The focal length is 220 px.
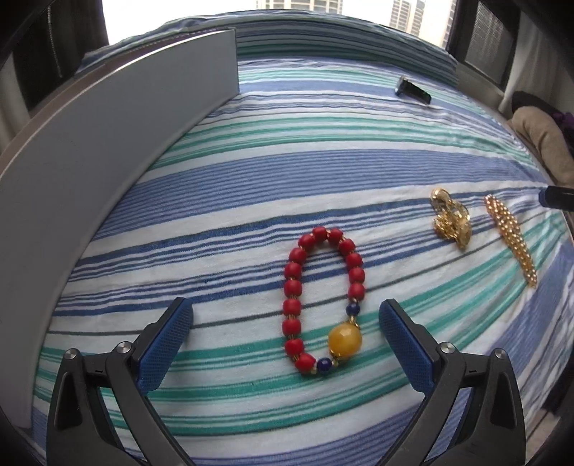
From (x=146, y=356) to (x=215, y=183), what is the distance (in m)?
0.13

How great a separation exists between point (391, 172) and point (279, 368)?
0.566 feet

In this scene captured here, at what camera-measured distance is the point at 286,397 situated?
86mm

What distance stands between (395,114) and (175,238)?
0.30 meters

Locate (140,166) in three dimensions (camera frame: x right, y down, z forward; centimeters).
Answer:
(-12.7, -6.2, 15.7)

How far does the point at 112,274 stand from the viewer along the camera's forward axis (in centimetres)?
11.4

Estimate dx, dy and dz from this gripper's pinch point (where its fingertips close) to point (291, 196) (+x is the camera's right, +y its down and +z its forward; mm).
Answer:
(5, -63, 21)

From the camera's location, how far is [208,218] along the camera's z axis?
0.14m

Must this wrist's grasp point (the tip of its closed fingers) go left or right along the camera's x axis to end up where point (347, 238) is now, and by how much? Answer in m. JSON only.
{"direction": "right", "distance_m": 0.039}

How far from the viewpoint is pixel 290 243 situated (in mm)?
132

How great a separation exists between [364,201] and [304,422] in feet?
0.47

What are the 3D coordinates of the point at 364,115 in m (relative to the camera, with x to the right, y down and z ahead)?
(0.097, -0.150, 0.229)

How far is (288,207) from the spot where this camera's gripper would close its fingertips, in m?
0.06

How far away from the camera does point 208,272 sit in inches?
4.72

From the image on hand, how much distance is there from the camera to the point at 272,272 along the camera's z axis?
0.12 meters

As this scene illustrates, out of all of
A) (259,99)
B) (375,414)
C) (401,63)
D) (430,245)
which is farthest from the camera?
(401,63)

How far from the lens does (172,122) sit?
0.563 ft

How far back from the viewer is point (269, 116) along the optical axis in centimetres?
21.4

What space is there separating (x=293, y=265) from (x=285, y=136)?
131 mm

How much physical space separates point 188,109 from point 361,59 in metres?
0.52

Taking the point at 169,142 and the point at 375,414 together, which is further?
the point at 169,142

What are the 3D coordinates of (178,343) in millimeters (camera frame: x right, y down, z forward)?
(-50, 51, 87)

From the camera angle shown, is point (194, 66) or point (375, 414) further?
point (194, 66)

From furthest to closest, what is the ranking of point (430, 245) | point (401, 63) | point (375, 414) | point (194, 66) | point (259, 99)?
point (401, 63), point (259, 99), point (194, 66), point (430, 245), point (375, 414)

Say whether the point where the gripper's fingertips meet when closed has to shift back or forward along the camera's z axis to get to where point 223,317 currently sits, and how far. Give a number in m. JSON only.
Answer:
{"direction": "back", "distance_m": 0.024}

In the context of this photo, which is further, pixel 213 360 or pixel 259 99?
pixel 259 99

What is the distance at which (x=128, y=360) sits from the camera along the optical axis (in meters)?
0.06
